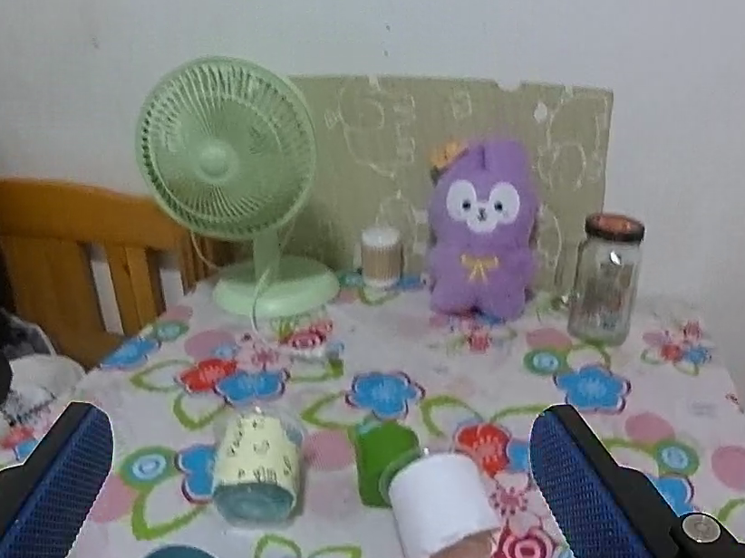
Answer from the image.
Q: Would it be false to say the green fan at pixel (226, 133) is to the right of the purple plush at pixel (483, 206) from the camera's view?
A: yes
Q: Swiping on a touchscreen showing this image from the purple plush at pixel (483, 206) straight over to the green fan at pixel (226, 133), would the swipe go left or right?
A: left
